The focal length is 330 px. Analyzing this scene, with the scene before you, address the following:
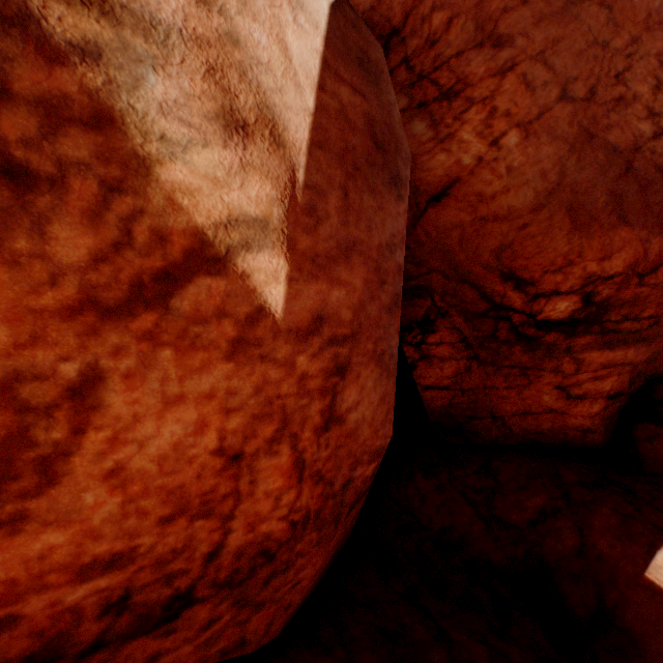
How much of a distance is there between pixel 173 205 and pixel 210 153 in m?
0.43

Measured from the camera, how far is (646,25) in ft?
18.3

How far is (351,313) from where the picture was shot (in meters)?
3.18

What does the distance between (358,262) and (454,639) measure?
441cm

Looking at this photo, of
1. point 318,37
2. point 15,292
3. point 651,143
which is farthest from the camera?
point 651,143

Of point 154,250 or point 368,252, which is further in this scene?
point 368,252

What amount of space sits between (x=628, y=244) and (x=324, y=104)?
5572mm

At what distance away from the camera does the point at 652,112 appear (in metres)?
5.43

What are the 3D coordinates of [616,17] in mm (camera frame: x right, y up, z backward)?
(4628, 5098, -5375)

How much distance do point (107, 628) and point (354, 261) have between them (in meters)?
3.46

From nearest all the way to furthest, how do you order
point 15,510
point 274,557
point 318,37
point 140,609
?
point 15,510, point 140,609, point 318,37, point 274,557

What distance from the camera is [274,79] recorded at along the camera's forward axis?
239cm

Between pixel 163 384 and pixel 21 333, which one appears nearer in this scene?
pixel 21 333

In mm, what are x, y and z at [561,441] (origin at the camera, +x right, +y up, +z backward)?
(4924, -2357, -7082)

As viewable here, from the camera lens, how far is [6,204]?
1.54m

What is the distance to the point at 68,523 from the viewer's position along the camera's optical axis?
82.0 inches

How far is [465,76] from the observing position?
523 centimetres

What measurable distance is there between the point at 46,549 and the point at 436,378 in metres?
6.80

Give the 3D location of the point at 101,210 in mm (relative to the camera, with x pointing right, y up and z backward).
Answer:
(-1202, 629, -1729)

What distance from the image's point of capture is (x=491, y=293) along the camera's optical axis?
6328 mm

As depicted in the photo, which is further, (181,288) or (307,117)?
(307,117)

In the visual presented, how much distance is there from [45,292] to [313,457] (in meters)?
2.35

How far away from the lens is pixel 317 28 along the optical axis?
2715mm
